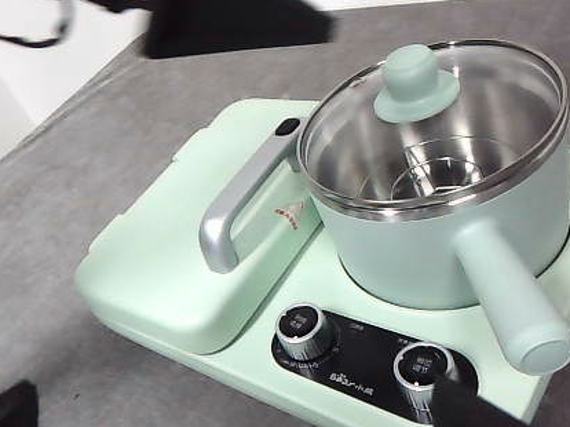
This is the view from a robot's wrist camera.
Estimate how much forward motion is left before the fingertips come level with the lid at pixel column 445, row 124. 27.6 cm
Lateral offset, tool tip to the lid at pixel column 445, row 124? Right by 12.8 cm
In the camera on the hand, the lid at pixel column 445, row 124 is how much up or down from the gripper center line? Up by 0.6 cm
